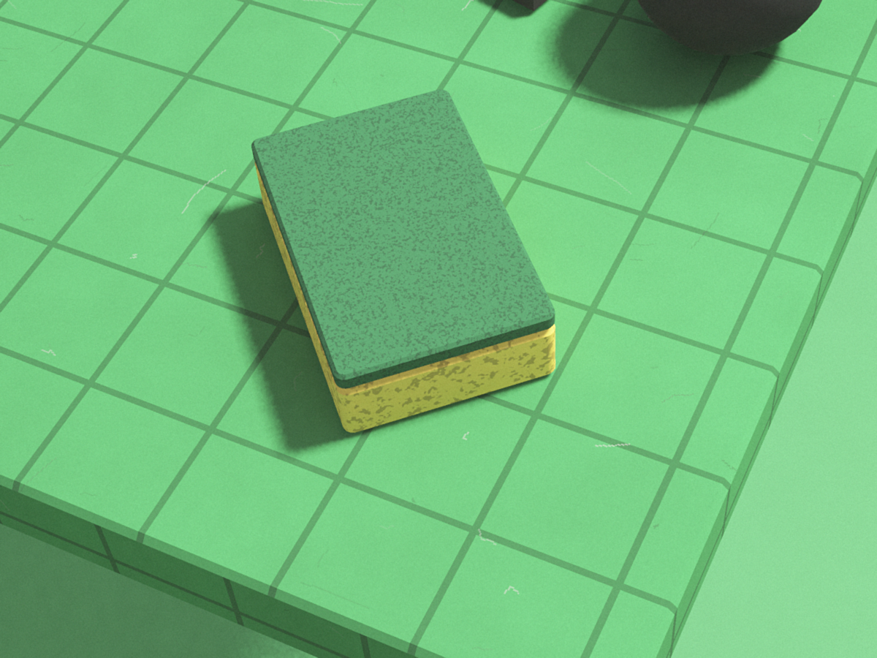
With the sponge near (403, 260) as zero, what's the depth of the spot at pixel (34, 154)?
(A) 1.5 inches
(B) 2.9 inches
(B) 2.9 inches
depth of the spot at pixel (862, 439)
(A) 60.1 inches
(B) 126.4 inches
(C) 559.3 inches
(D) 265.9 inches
(A) 60.1 inches
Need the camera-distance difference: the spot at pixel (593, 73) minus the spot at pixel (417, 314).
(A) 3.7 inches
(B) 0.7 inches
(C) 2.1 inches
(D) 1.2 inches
(A) 3.7 inches
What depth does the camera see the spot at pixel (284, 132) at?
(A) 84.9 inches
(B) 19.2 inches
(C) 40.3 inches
(B) 19.2 inches
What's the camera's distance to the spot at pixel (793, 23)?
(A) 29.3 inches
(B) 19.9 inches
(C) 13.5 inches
(B) 19.9 inches
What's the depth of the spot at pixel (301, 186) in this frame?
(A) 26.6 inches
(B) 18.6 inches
(B) 18.6 inches
